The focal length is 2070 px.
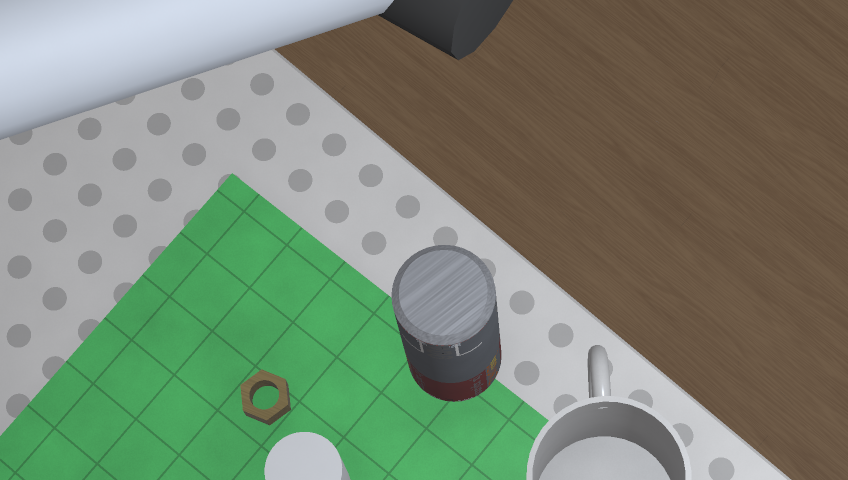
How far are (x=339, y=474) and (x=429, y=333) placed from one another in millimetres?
112

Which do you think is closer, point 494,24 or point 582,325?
point 494,24

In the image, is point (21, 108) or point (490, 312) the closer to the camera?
point (21, 108)

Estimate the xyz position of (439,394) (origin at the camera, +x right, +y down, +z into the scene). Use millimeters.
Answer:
(9, 86, 1153)

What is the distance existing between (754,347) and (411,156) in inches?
15.05

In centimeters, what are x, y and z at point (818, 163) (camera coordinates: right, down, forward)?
(38.4, -7.4, 201.9)

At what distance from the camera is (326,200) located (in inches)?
47.74

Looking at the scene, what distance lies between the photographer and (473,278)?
1050 millimetres

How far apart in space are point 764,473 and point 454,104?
96.1 cm

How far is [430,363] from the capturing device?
1087 mm

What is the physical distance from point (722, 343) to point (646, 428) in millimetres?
883

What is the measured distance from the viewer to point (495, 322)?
107.7 cm

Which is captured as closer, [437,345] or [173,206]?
[437,345]

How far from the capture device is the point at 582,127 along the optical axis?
80.50 inches

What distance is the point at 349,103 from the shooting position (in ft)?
6.78

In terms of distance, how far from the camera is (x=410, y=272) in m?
1.05

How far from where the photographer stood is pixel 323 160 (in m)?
1.22
